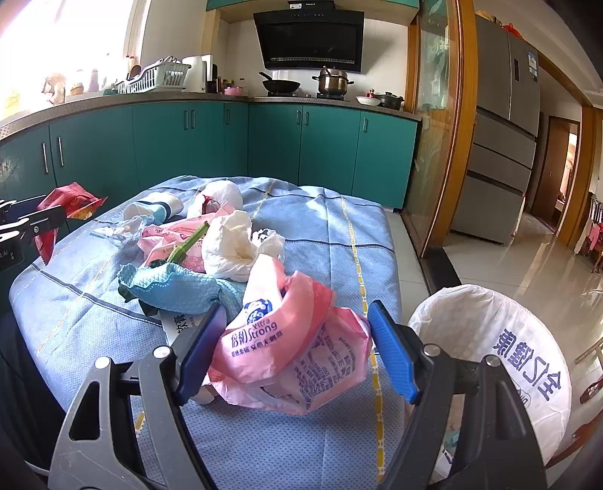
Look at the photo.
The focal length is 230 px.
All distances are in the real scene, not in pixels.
Input: Tell me the distance between pixel (434,253) and pixel (212,230).
Output: 1.372 m
Input: i need the depth for pixel (212,230)
Output: 0.179 m
Input: camera-to-pixel (111,176) minus camera-to-pixel (143,203)?
Output: 0.297 m
Input: Let me know whether pixel (393,417) is farther from the camera than 0.2 m. (yes/no)
Output: No
Input: From this vantage point, how far off is pixel (412,322)?
Output: 0.206 m
Input: What's the depth of pixel (169,141) in this frame?
Output: 0.862 m
